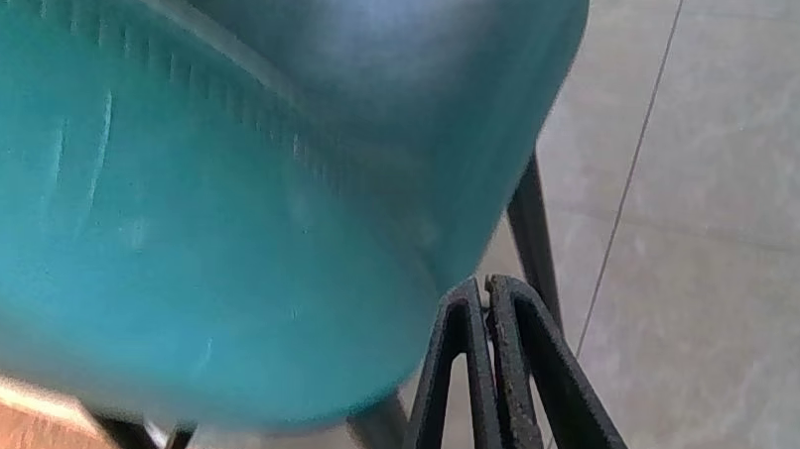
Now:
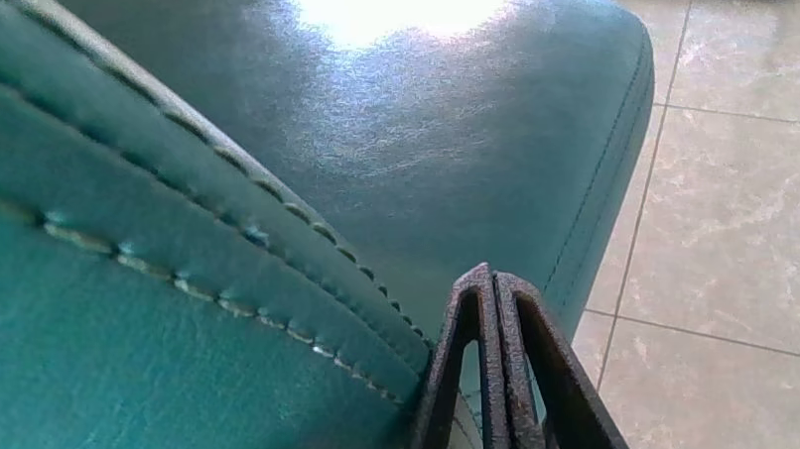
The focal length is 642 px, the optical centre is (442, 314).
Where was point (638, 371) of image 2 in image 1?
[636, 267]
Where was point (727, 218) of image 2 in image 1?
[731, 121]
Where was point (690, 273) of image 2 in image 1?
[691, 175]
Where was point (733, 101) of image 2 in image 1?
[747, 2]
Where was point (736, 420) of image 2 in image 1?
[724, 308]
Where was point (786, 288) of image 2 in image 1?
[782, 187]
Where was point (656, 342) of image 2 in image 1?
[655, 239]
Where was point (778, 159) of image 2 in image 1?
[787, 60]
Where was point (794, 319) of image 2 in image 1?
[787, 215]
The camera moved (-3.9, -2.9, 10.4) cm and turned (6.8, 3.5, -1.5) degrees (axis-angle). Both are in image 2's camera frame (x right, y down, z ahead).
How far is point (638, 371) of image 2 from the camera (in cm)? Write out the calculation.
In image 1: (636, 267)
Lens distortion: small
Corrected for the turn = (636, 267) rotated by (-6.8, -3.5, 1.5) degrees = (594, 348)
Disparity in x = 594 − 638 = -44 px
Pixels from centre = 594 − 442 = 152 px
Depth = (focal length × move right − pixels from centre × move ahead) ÷ disparity = (642 × (-3.9) − 152 × 10.4) ÷ (-44) = (-2503.8 − 1580.8) ÷ (-44) = -4084.6 ÷ (-44) = 92.8 cm
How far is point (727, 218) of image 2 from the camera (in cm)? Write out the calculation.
In image 1: (731, 121)
Lens distortion: small
Corrected for the turn = (731, 121) rotated by (-6.8, -3.5, 1.5) degrees = (682, 212)
Disparity in x = 682 − 727 = -45 px
Pixels from centre = 682 − 442 = 240 px
Depth = (focal length × move right − pixels from centre × move ahead) ÷ disparity = (642 × (-3.9) − 240 × 10.4) ÷ (-45) = (-2503.8 − 2496) ÷ (-45) = -4999.8 ÷ (-45) = 111.1 cm
